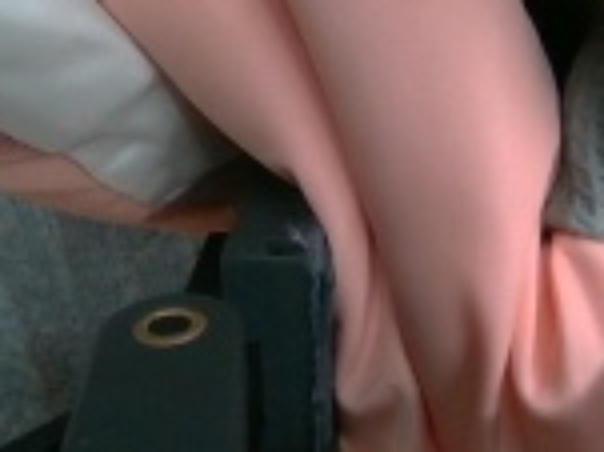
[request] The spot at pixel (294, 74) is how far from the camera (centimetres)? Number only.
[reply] 7.7
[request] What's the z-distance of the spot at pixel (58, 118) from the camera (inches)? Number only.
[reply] 3.1
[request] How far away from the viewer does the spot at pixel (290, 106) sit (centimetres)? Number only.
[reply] 7.7
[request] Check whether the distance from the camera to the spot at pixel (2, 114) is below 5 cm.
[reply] No
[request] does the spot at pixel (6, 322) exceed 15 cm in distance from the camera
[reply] Yes
